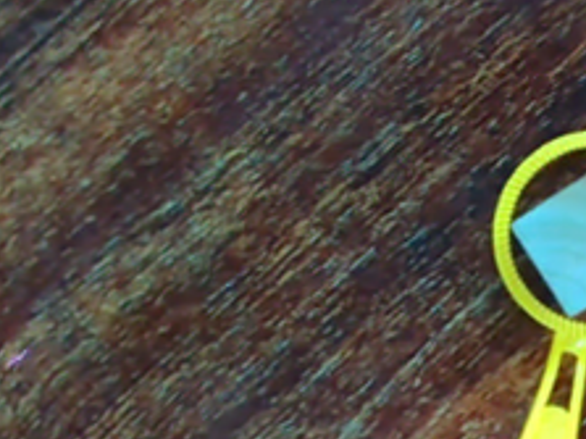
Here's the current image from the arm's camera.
Camera-to-spot at column 492, row 6 range?
=> 34.3 centimetres.
Compute the depth of the spot at column 511, row 261 in camera coordinates.
=> 33.6 centimetres.
Compute the depth of the spot at column 177, row 27 in camera coordinates.
=> 36.2 centimetres.
Depth to the spot at column 503, row 403, please.
=> 34.0 centimetres.
Quick one: depth of the spot at column 214, row 361?
=> 35.8 centimetres.
Find the distance between the spot at column 156, row 227 and the camera.
=> 36.2 centimetres.
